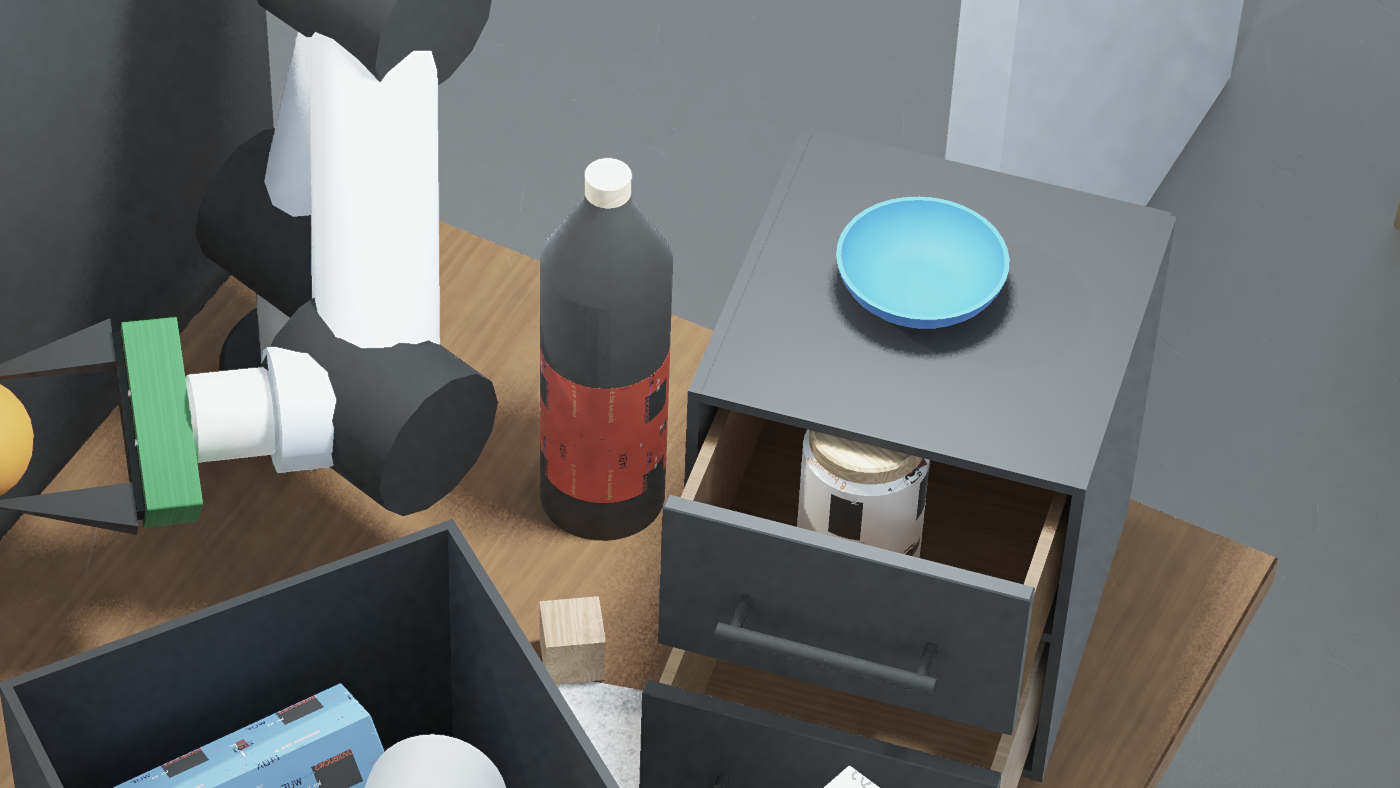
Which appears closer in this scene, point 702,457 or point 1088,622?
point 702,457

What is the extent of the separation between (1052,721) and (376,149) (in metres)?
0.578

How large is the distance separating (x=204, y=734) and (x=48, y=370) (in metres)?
0.272

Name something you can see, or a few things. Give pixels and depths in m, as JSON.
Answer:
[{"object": "bottle", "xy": [604, 362], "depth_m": 2.648}, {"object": "cube", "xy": [572, 639], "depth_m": 2.667}]

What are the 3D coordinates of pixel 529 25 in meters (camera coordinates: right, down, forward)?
(-0.175, -0.378, 4.106)

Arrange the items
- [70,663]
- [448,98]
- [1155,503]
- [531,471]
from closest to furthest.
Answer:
[70,663], [531,471], [1155,503], [448,98]

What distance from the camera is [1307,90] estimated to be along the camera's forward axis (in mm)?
4073

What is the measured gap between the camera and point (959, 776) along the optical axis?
2.474m

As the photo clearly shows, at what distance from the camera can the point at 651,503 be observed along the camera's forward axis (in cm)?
277.6

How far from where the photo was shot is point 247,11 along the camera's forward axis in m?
2.919

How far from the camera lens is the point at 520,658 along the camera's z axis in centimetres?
243.8

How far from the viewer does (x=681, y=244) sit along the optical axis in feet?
12.782

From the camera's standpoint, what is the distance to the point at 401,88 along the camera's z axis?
2615mm

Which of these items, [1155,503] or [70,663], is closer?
[70,663]

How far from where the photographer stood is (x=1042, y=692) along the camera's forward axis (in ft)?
8.693

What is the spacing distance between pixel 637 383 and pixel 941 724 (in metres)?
0.304

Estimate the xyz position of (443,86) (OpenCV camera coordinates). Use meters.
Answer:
(-0.259, -0.310, 4.039)

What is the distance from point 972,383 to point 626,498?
350 mm
